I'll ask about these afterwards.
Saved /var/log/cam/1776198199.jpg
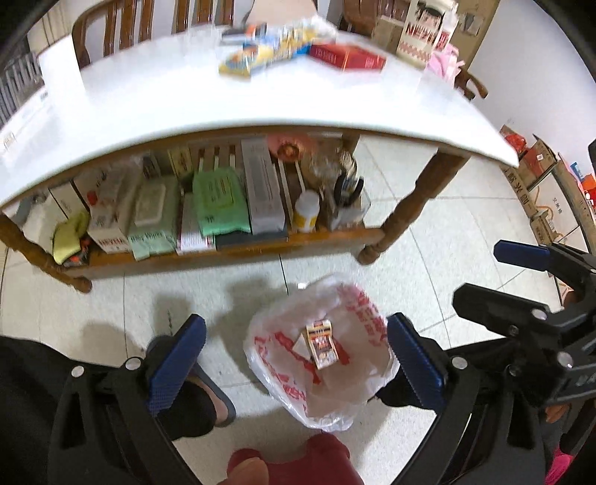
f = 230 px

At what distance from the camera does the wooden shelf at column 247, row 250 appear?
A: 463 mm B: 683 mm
A
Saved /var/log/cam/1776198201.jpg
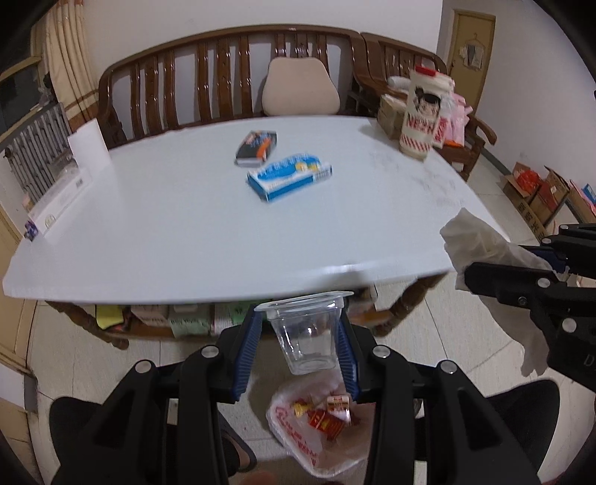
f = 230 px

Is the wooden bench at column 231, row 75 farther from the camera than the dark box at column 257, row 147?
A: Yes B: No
A
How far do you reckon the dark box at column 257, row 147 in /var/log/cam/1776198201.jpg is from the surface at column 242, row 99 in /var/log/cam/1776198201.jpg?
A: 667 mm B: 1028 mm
B
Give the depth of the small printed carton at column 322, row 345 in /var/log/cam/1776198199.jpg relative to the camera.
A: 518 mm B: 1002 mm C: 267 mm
A
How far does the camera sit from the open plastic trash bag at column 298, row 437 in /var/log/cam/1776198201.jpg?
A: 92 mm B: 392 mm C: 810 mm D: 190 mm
B
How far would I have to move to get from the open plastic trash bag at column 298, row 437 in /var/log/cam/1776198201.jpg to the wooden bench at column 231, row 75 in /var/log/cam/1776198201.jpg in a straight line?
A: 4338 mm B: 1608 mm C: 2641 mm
B
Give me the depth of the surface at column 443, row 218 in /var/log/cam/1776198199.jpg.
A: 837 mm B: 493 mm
A
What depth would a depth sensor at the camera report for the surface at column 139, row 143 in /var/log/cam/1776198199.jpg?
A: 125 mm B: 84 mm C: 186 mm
A
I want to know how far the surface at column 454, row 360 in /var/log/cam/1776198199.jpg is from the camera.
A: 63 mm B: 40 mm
A
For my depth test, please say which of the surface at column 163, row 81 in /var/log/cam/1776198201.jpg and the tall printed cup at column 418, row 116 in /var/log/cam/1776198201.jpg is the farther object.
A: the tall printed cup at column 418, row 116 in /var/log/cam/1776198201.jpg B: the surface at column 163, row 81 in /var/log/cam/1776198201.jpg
B
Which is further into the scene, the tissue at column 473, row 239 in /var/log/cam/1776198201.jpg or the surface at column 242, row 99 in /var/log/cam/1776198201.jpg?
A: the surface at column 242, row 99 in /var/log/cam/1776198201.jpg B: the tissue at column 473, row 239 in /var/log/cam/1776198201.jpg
A
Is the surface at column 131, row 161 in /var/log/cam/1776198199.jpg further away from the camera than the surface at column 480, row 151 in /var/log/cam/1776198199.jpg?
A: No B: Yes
B
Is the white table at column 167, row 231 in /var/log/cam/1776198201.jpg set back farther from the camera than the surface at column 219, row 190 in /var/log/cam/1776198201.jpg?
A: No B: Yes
A
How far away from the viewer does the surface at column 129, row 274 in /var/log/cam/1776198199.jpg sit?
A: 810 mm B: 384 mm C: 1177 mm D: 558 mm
D
